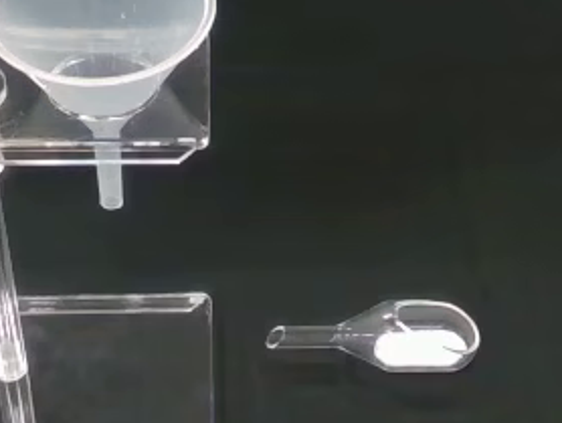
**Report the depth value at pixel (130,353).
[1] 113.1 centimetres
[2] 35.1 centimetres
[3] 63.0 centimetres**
[3]

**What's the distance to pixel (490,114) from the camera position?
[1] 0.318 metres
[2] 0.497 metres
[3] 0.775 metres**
[3]

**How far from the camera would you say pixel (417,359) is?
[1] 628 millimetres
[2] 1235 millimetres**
[1]

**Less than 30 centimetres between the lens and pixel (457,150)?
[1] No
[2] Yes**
[1]

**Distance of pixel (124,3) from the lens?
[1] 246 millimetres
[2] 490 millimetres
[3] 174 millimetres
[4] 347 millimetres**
[2]

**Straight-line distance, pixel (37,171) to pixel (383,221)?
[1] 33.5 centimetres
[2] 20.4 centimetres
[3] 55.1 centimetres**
[2]

